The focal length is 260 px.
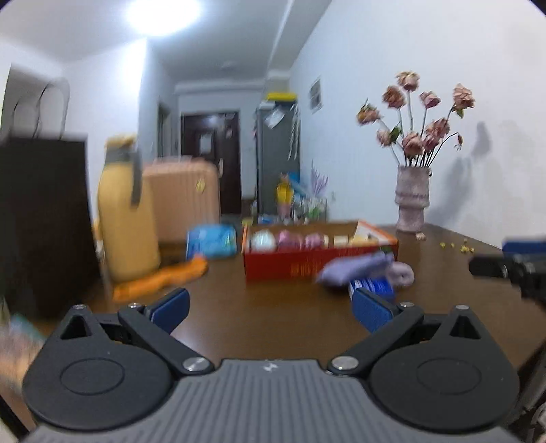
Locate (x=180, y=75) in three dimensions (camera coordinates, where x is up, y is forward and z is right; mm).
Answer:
(2655, 3655, -1585)

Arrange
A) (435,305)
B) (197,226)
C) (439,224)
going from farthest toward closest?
(439,224), (197,226), (435,305)

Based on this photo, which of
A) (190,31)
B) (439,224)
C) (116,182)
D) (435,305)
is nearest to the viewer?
(435,305)

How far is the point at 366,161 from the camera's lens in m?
1.56

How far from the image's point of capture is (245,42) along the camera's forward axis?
2.75 meters

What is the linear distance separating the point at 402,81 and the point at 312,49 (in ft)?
7.24

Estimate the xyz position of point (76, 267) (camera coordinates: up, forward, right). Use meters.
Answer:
(-0.083, 0.410, -0.406)

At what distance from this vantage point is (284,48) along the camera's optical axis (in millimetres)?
2696

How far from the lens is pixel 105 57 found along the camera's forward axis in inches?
84.82

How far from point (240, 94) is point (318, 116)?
282.7 cm

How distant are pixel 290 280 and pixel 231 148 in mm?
4660

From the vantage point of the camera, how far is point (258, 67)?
3660 millimetres

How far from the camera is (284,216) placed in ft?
10.01

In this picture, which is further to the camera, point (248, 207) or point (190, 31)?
point (248, 207)

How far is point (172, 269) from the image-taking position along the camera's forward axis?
547 mm

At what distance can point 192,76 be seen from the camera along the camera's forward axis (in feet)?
12.54

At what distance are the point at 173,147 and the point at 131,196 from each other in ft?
14.14

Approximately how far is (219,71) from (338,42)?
2769 mm

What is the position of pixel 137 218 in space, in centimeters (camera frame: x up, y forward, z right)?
(2.0, 49.5, -29.0)

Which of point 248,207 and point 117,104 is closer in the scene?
point 117,104

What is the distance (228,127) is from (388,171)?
4.03 m

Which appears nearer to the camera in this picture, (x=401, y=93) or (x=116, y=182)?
(x=116, y=182)

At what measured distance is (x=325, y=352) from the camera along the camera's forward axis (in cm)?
28.7
